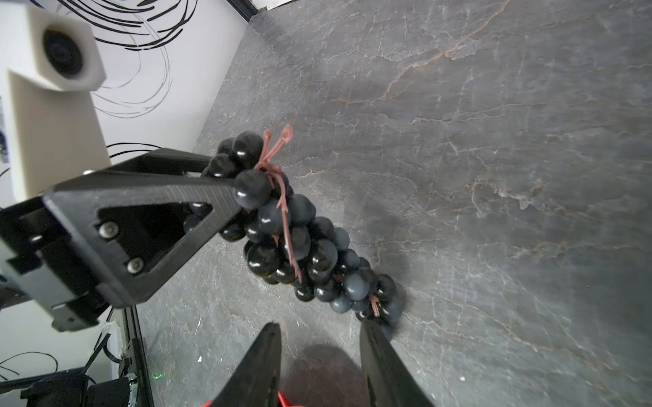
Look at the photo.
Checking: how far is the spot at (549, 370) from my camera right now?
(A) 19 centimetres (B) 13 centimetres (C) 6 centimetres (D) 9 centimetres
(B)
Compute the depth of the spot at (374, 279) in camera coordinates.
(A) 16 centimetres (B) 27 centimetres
(A)
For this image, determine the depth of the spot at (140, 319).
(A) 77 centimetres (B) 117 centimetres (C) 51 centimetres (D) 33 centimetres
(C)
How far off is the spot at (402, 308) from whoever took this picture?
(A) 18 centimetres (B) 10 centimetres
(A)
